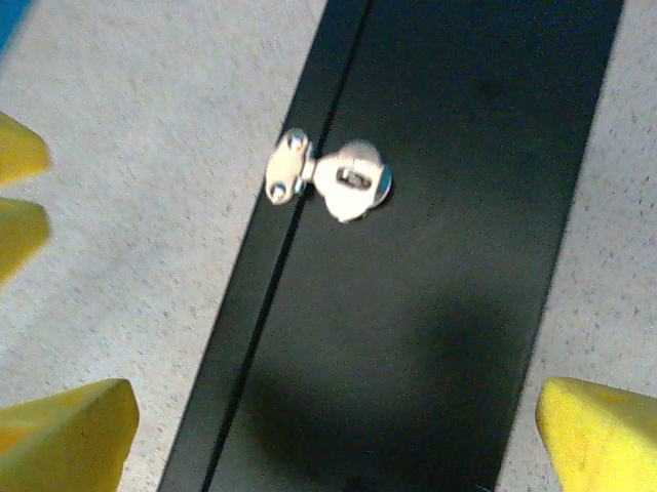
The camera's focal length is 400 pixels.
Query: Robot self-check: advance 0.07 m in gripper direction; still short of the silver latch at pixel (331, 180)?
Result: nope
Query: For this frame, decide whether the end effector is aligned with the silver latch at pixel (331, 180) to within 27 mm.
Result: nope
